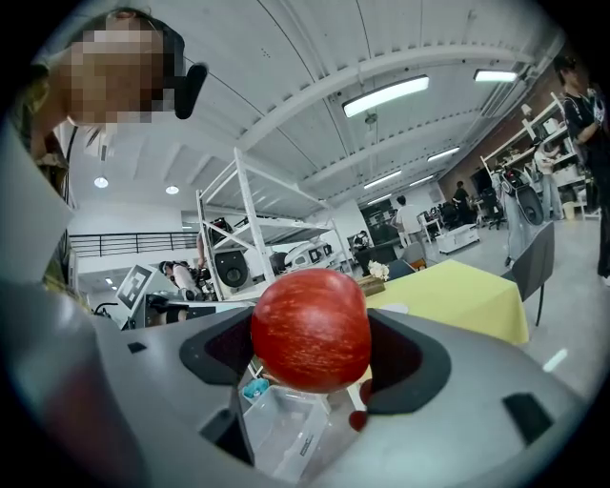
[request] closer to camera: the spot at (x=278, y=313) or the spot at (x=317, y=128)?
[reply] spot at (x=278, y=313)
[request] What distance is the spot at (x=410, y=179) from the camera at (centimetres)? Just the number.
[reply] 435
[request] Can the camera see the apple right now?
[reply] Yes.
